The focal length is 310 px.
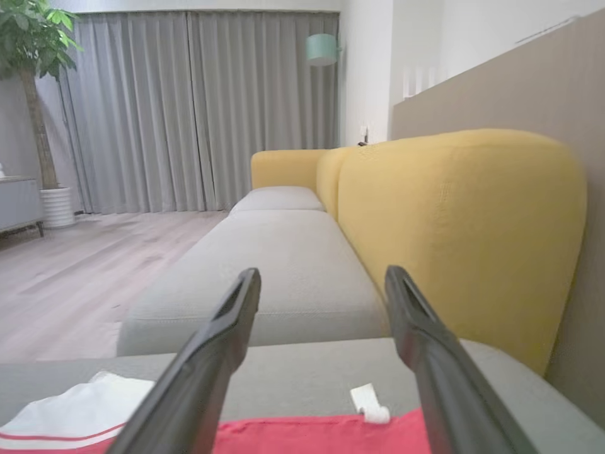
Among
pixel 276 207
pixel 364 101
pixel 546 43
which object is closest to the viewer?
pixel 546 43

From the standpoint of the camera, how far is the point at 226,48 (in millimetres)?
3419

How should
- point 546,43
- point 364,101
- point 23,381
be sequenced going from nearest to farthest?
1. point 23,381
2. point 546,43
3. point 364,101

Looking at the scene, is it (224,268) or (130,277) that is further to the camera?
(130,277)

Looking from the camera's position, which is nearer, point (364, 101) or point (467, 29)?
point (467, 29)

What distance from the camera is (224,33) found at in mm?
3387

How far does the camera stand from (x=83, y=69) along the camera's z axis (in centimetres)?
338.6

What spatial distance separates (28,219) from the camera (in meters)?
2.506

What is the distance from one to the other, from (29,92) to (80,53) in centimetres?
82.1

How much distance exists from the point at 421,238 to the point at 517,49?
0.575m

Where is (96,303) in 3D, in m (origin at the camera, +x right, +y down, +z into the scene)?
(-0.929, 0.346, 1.409)

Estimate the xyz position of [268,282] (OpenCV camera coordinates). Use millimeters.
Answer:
(-75, 123, 681)

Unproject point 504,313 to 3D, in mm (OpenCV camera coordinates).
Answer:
(373, 159, 540)

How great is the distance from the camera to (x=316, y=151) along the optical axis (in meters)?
2.880

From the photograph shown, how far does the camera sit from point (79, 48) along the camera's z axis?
3138 mm

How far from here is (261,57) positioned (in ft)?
11.309

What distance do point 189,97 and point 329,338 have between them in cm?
353.9

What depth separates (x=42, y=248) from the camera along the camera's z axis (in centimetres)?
230.2

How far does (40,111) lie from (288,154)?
7.467ft

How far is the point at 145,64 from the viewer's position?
3.411 metres

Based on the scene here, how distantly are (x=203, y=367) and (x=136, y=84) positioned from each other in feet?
13.374

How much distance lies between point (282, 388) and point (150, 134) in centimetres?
378.9

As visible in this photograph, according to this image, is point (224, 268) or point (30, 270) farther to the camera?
point (30, 270)
